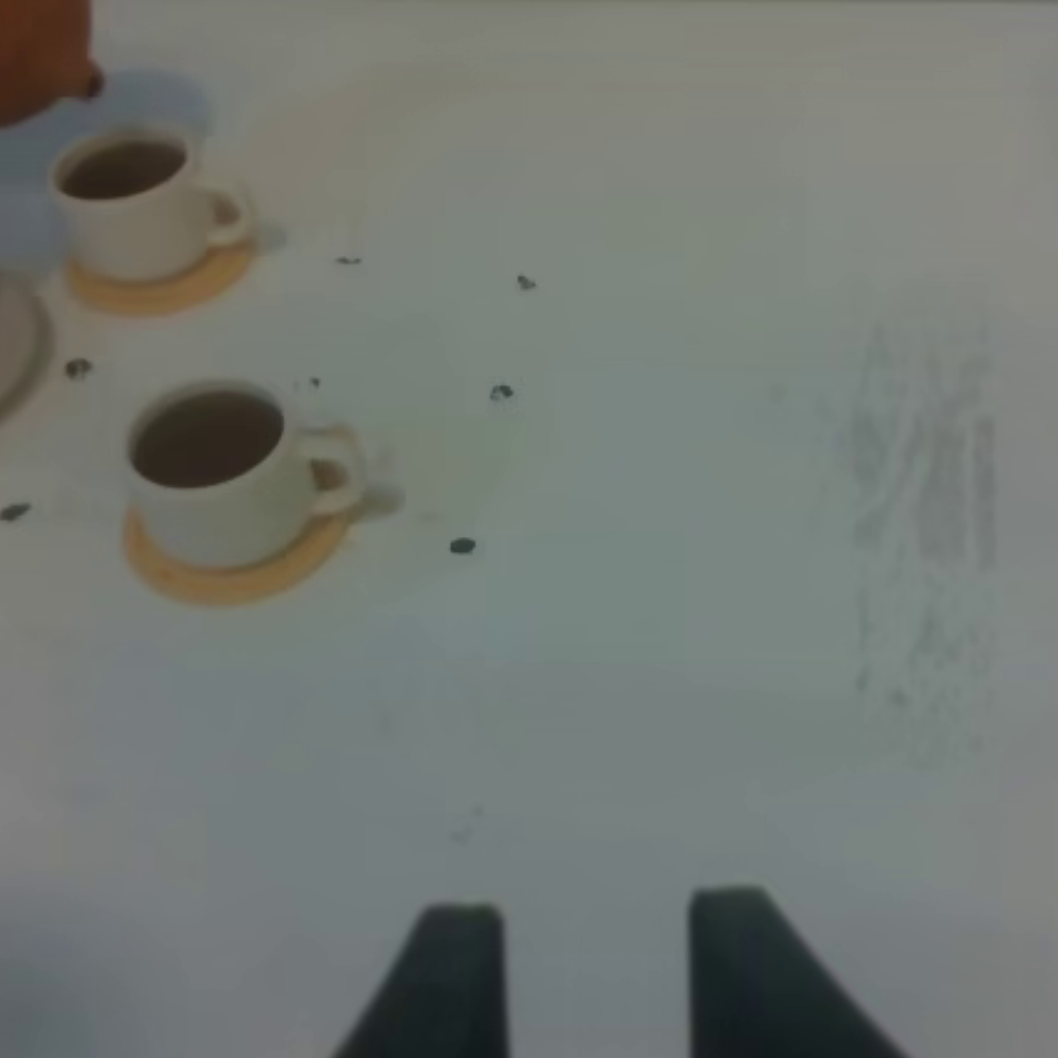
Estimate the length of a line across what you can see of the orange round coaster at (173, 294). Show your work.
Actual span ≈ 6.3 cm
Edges: (74, 291), (240, 276)
Span in pixels = √((240 − 74)² + (291 − 276)²) = 167 px
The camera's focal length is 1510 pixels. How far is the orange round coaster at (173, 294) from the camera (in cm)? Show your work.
Distance from the camera = focal length × actual span ÷ span in pixels = 1510 × 6.3 ÷ 167 = 57.0 cm
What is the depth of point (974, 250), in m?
0.56
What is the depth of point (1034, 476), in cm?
48.0
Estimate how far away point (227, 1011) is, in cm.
38.2
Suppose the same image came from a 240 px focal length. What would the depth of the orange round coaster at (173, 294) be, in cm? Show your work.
Distance from the camera = focal length × actual span ÷ span in pixels = 240 × 6.3 ÷ 167 = 9.1 cm
